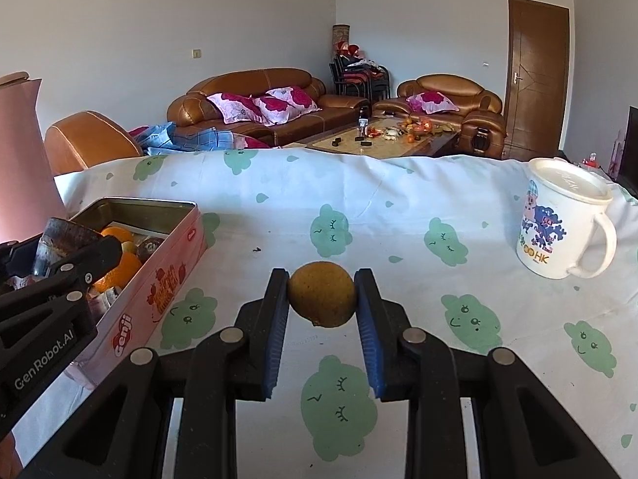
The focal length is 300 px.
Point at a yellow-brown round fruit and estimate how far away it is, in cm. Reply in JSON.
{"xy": [322, 294], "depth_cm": 10.4}
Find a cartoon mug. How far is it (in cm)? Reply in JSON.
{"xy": [567, 199], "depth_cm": 19.3}
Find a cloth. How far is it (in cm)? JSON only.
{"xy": [270, 208], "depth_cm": 33.8}
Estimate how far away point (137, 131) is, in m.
1.69
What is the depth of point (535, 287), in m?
0.22
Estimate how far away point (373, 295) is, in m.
0.10
